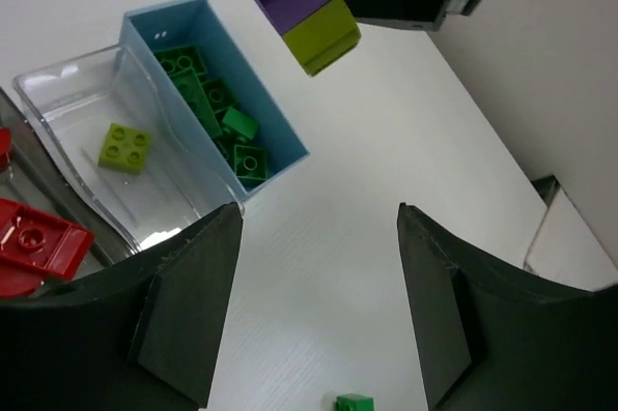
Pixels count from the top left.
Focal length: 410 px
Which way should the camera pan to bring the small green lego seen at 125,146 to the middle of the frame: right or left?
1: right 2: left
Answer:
2
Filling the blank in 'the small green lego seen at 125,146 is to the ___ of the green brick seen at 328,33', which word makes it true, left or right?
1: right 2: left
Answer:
2
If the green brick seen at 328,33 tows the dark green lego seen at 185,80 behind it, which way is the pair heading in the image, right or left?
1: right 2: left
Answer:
1
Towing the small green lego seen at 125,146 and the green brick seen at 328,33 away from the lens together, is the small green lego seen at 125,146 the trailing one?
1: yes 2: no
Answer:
2
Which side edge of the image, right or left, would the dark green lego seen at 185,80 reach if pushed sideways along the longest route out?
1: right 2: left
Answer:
1
